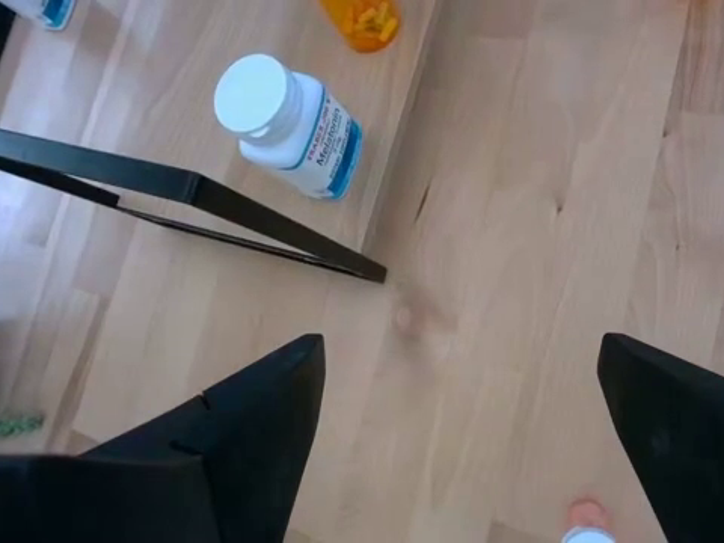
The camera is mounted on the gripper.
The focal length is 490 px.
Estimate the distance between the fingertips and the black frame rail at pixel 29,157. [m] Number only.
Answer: 0.184
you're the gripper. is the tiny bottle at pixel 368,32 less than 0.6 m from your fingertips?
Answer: Yes
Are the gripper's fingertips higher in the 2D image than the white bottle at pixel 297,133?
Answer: No
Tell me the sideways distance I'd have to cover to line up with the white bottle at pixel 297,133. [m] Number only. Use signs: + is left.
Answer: 0.068
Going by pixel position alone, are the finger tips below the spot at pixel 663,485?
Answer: No
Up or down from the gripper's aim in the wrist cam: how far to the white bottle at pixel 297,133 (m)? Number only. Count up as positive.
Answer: 0.040
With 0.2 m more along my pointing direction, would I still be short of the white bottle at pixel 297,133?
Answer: No
